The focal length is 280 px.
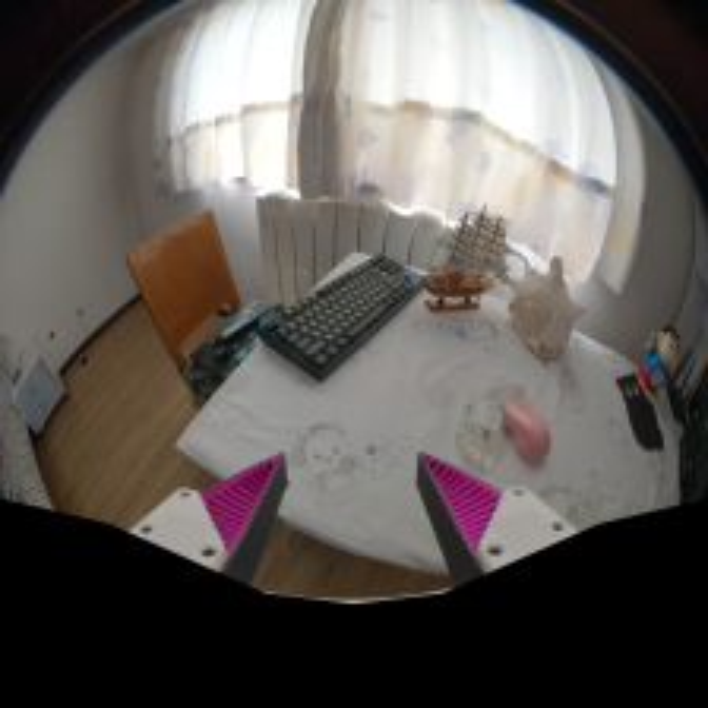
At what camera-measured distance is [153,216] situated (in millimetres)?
1245

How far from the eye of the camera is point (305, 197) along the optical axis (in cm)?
71.6

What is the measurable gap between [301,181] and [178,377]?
1.238 meters

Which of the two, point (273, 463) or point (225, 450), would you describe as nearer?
point (273, 463)

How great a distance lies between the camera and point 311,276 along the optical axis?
103.4cm

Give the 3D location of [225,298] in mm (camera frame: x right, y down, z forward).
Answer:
(-464, -196, 914)

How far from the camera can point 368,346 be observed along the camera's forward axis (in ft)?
1.533

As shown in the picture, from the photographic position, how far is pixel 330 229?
33.82 inches

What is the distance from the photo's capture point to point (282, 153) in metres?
0.707

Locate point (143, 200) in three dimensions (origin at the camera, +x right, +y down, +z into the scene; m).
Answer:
(-1.387, -1.003, 1.174)

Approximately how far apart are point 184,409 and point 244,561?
4.677 ft

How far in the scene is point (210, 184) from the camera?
902 millimetres

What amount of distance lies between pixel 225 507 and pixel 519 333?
61.6 cm

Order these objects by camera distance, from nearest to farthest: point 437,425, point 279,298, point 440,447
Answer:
point 440,447 < point 437,425 < point 279,298

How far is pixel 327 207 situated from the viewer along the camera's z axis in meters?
0.806

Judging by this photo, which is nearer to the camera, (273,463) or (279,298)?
(273,463)

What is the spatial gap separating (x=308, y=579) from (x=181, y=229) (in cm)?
127.1

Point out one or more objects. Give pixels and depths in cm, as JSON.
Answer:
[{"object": "table", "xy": [380, 396], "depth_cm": 39.7}, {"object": "model ship", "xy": [469, 254], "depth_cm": 47.1}]
